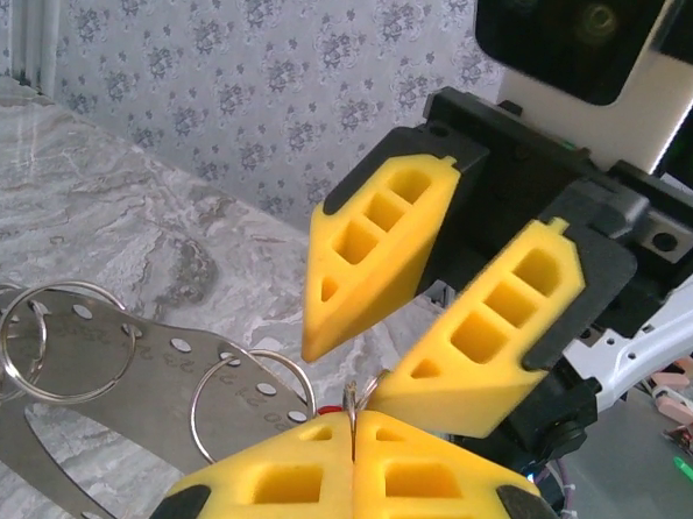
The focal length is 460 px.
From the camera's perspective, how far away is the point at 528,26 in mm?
113

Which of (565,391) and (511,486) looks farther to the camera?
(565,391)

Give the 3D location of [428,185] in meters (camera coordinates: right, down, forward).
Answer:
(0.023, -0.021, 0.129)

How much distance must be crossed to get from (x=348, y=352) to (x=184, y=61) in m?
0.484

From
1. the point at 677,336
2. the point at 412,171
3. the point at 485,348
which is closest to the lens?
the point at 485,348

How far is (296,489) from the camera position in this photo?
0.072m

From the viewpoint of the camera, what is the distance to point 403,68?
0.608 meters

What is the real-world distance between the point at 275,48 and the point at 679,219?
0.607 meters

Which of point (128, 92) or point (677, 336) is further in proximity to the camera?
point (128, 92)

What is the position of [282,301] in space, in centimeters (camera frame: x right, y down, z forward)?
(-7.3, 4.9, 52.4)

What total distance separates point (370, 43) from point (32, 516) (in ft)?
1.949

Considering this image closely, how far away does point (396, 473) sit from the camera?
0.070 m

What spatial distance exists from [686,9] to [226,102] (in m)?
0.664

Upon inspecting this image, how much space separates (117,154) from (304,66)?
281 millimetres

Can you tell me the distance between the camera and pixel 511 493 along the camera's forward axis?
0.199 feet

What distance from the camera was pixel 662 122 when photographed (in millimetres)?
116

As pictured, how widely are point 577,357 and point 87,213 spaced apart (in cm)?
50.9

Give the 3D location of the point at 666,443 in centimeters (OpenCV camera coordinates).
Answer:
(44.8, 25.8, 62.9)

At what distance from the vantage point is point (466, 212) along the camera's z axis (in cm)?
15.3

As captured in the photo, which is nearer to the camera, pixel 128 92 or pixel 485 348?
pixel 485 348

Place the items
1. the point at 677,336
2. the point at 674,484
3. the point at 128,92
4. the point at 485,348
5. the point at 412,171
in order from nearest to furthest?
the point at 485,348, the point at 412,171, the point at 677,336, the point at 674,484, the point at 128,92

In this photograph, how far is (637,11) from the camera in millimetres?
94

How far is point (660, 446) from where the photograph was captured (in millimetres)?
621
